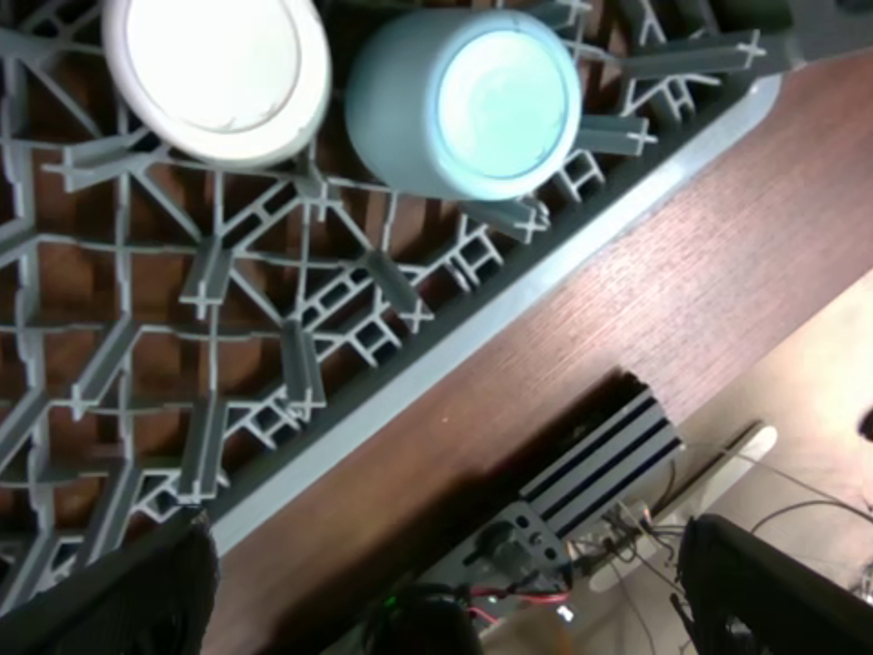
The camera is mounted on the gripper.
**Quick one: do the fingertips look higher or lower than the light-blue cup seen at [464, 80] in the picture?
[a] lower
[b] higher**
[a] lower

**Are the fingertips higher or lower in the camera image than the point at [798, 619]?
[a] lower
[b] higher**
[b] higher

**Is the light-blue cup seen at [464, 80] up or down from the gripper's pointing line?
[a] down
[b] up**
[b] up

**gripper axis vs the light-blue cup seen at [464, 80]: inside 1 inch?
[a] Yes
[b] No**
[b] No

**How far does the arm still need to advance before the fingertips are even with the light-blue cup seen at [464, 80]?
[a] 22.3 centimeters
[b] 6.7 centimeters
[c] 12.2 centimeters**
[c] 12.2 centimeters

